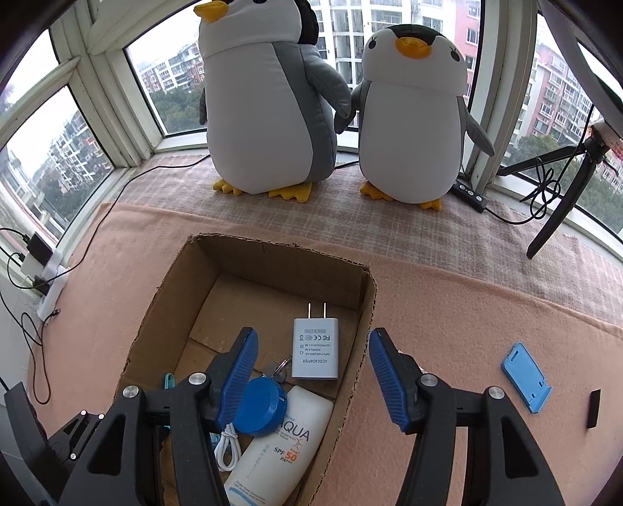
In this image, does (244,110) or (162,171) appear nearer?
(244,110)

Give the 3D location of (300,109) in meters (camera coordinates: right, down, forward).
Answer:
(-0.013, -0.170, 0.214)

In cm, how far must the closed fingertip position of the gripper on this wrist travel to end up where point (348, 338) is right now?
7.6

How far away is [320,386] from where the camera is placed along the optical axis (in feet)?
0.581

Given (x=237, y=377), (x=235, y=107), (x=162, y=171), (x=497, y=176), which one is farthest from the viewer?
(x=162, y=171)

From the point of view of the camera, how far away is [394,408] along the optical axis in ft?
0.242

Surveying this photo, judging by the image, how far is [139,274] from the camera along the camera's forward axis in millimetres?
268

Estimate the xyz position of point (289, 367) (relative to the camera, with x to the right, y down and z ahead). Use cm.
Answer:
(-2.0, 8.1, 18.9)

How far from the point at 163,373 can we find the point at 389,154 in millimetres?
319

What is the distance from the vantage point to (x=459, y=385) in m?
0.166

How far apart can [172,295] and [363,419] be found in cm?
19.6

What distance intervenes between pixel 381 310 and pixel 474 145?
0.259m

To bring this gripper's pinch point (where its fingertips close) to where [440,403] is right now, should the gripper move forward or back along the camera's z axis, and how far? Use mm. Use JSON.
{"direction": "back", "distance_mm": 69}

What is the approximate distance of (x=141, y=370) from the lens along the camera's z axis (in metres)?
0.159

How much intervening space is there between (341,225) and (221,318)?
16.5 centimetres

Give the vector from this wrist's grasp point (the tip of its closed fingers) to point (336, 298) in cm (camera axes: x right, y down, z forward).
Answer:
(2.0, -1.2, 7.8)

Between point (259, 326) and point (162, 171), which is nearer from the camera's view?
point (259, 326)

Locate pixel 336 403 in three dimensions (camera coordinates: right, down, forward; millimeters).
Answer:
(18, 103, 165)

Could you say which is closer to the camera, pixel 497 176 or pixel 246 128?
pixel 246 128

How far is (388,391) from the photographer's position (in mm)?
83

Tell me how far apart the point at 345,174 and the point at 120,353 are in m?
0.383

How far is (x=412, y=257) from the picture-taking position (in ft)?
0.786

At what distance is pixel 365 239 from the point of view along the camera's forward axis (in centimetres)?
25.7

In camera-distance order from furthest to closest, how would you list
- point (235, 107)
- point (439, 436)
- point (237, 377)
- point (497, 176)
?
point (497, 176), point (235, 107), point (237, 377), point (439, 436)

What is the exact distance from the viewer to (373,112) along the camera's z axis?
19.9 cm

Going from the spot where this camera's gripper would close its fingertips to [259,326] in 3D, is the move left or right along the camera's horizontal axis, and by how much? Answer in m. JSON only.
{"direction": "left", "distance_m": 0.049}

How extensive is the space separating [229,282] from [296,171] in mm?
150
